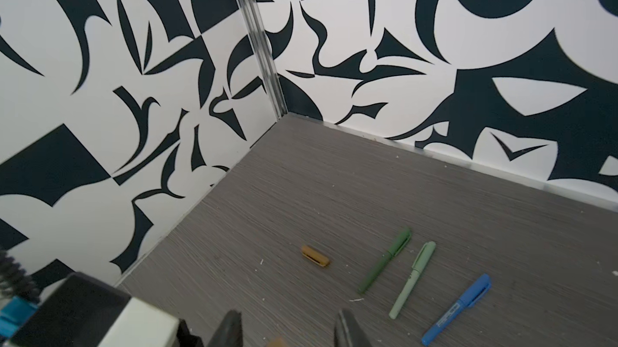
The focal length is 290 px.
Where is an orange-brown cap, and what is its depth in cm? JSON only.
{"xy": [315, 255], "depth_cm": 52.8}
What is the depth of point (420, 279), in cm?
46.2
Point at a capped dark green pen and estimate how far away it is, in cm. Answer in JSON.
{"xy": [385, 261], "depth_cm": 49.0}
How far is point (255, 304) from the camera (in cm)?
50.4
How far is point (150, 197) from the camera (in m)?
0.692
